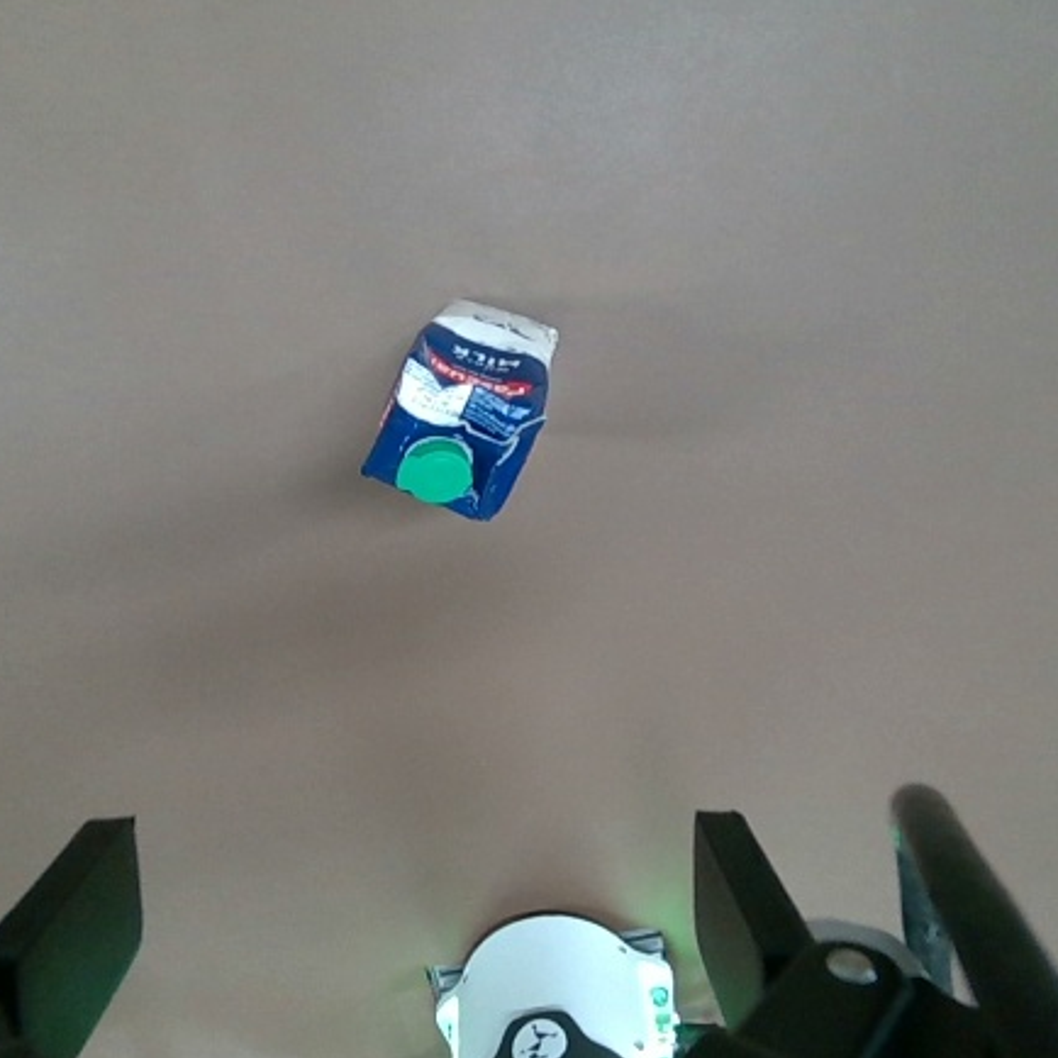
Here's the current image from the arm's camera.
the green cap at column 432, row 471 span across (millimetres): 35
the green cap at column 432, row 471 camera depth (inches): 17.6
